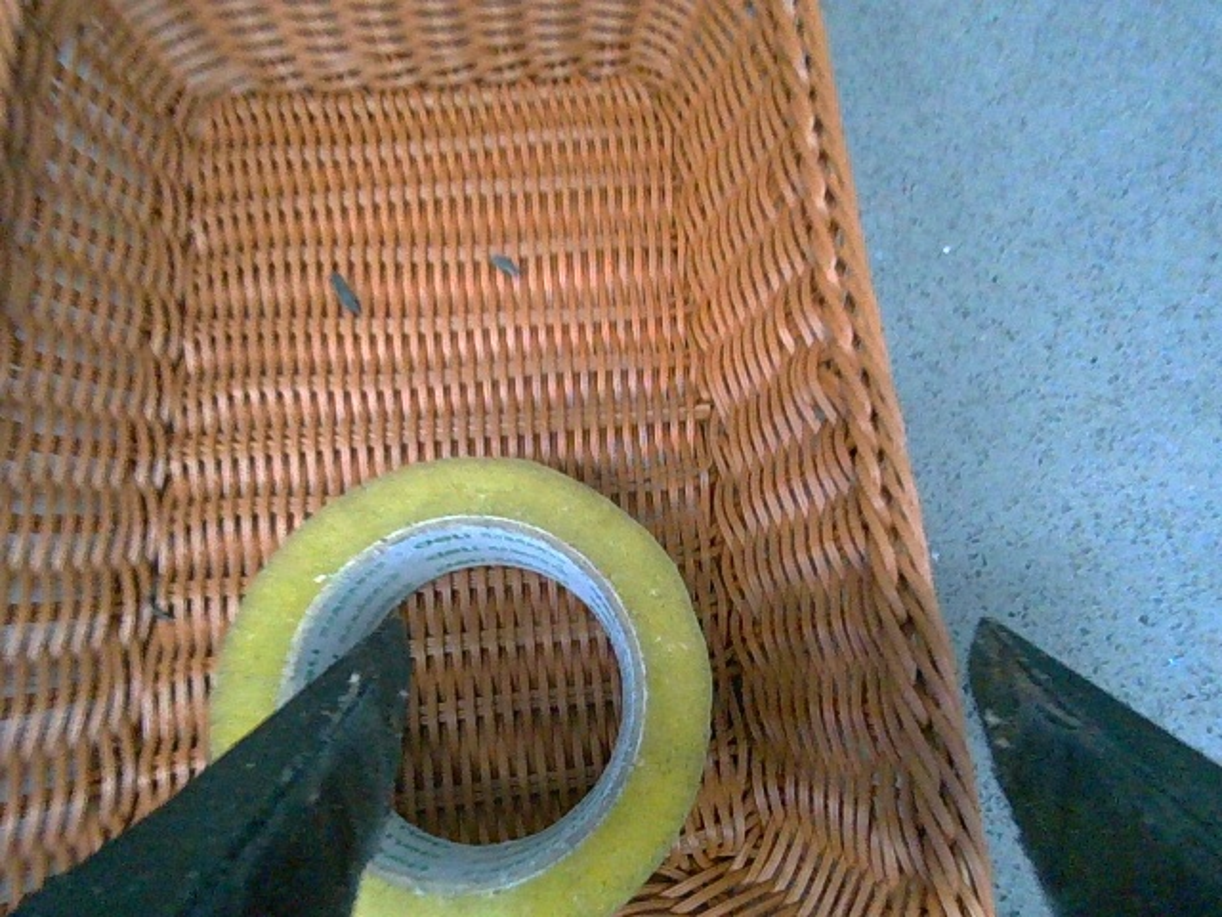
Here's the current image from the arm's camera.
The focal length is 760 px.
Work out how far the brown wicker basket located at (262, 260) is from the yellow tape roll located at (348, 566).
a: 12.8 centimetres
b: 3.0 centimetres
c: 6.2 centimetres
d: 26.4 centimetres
a

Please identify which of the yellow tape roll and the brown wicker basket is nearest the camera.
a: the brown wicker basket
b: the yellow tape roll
b

